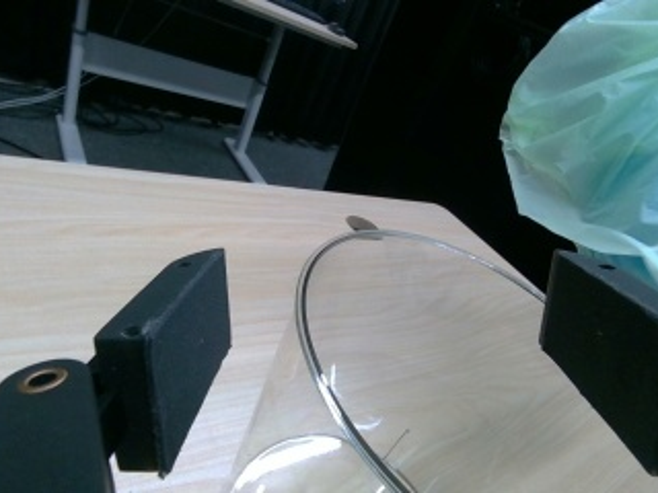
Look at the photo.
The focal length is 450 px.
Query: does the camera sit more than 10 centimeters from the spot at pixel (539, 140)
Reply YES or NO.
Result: YES
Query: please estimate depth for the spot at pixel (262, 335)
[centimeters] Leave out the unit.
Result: 35.7
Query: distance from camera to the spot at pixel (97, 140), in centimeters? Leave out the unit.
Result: 186.2
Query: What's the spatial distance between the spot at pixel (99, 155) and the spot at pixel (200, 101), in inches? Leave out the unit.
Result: 30.8
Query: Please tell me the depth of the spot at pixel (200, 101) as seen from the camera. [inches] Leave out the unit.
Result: 94.8
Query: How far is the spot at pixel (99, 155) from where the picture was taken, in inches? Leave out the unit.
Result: 70.0
